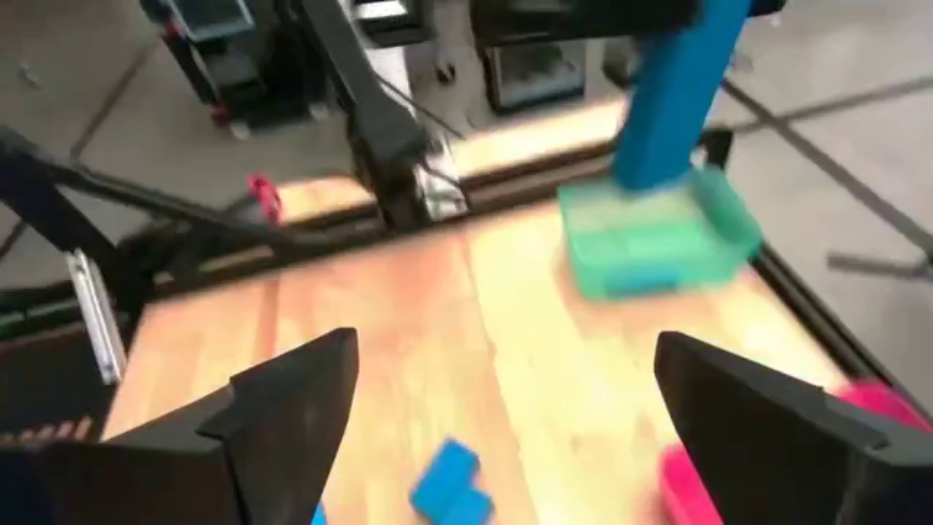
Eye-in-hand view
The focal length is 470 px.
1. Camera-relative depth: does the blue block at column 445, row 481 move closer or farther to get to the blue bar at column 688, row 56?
Closer.
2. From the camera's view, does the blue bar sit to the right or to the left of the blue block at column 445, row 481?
Right.
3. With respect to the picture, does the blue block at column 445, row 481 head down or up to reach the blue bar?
Up.
